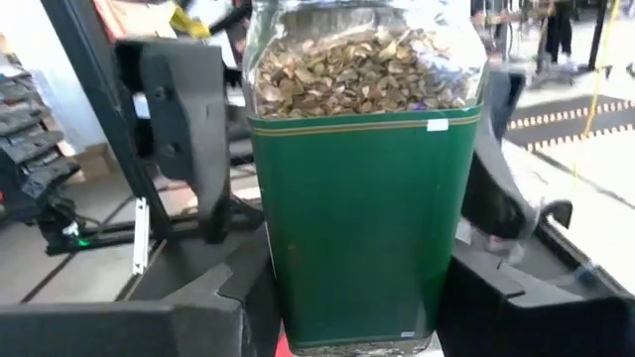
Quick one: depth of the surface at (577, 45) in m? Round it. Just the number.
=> 3.82
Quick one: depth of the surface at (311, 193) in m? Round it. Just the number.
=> 0.07
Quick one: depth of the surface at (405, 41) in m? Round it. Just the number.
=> 0.06
